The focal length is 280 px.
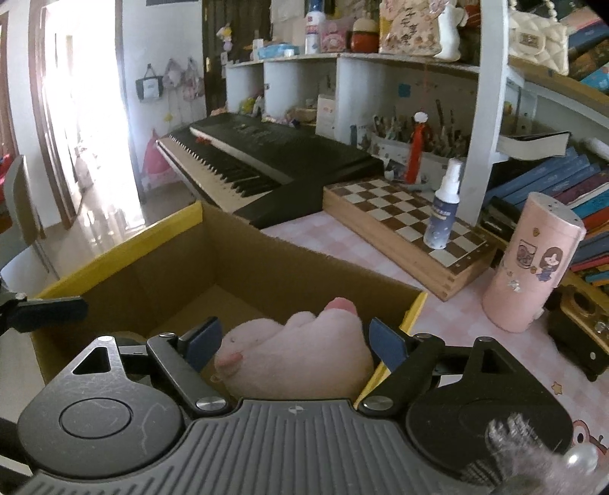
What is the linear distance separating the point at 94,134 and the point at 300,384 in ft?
9.924

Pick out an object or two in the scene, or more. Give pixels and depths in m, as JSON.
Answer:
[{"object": "pale floor", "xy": [110, 232], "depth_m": 1.953}, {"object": "black keyboard", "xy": [267, 152], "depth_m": 0.696}, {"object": "pink checked tabletop", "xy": [324, 240], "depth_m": 0.454}, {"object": "wooden chessboard", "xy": [404, 225], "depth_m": 0.404}, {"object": "doorway", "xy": [84, 114], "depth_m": 1.932}]

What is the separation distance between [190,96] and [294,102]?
1611 mm

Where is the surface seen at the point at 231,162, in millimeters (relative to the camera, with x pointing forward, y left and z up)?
(721, 169, 244)

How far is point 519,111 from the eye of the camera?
437 mm

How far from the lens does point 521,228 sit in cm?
25.4

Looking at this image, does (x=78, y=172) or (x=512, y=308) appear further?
(x=78, y=172)

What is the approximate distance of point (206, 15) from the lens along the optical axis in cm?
167.2

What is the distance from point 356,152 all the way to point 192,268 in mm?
476

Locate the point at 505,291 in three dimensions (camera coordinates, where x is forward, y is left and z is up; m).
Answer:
(0.279, -0.262, -0.047)

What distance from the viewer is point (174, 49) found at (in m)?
1.795

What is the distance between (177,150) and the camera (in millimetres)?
892

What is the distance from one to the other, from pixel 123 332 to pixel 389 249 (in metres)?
0.366

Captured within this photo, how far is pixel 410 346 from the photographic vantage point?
0.308ft

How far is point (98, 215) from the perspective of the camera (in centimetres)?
220.8

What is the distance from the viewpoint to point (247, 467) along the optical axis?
38 millimetres

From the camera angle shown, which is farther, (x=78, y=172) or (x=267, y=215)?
(x=78, y=172)

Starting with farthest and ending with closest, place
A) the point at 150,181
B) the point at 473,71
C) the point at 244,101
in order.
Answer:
the point at 150,181
the point at 244,101
the point at 473,71
